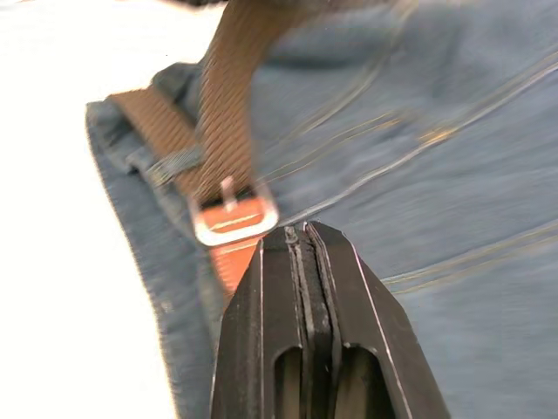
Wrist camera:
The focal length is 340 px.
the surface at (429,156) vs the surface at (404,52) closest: the surface at (429,156)
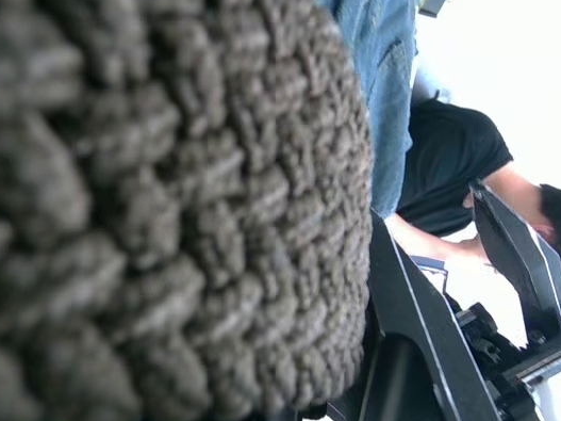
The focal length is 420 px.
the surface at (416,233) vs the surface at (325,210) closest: the surface at (325,210)
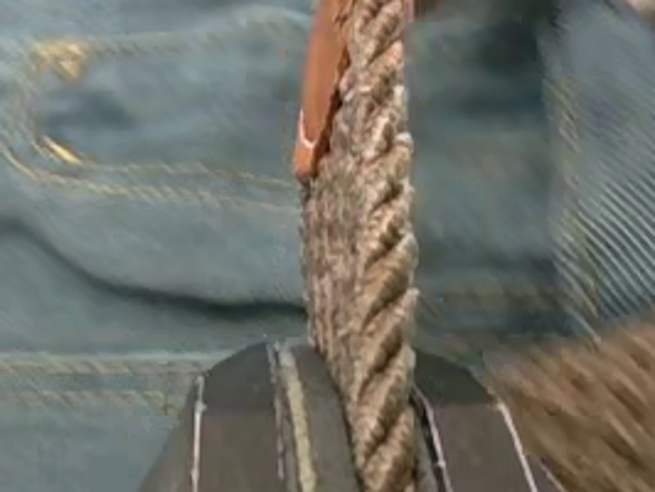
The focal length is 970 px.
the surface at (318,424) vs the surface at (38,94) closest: the surface at (318,424)
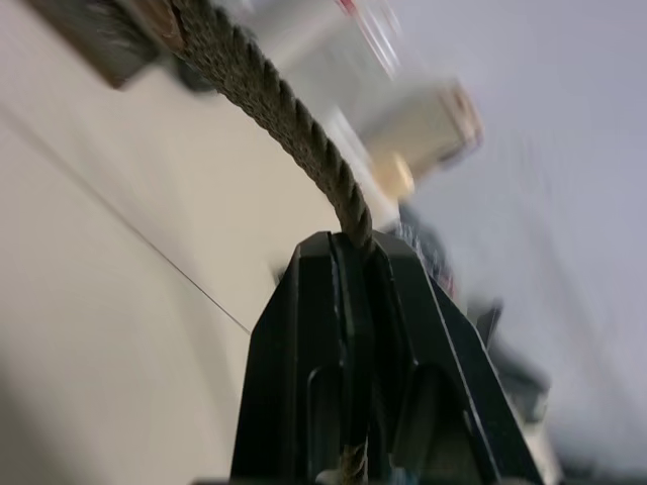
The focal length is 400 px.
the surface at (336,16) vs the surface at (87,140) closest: the surface at (87,140)
